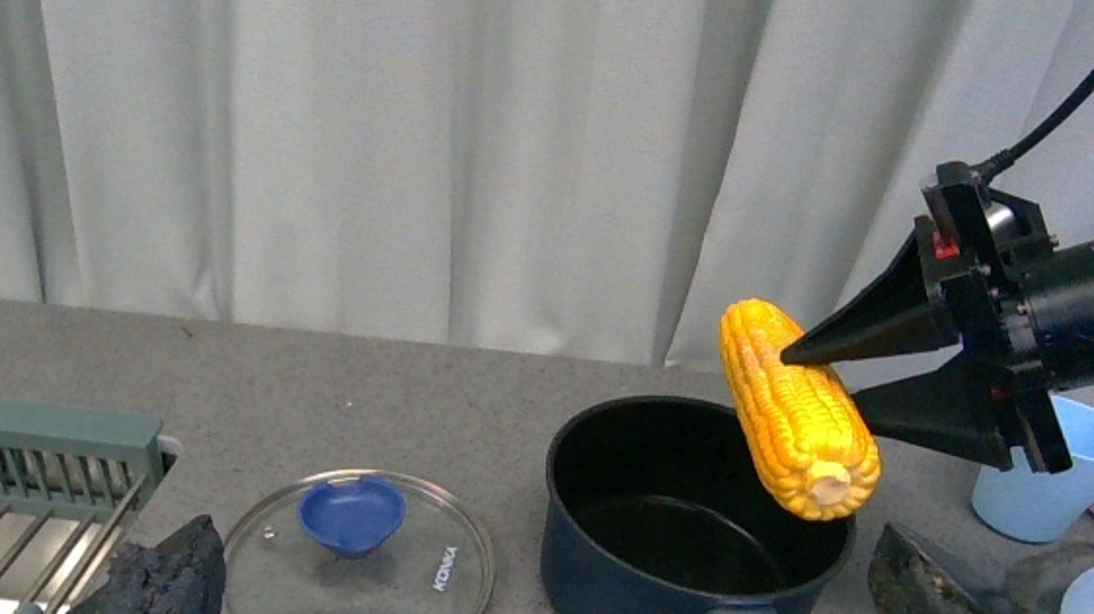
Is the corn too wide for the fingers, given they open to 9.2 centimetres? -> No.
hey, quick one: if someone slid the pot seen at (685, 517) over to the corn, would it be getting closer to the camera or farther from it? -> Closer.
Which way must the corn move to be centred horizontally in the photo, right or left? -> Left.
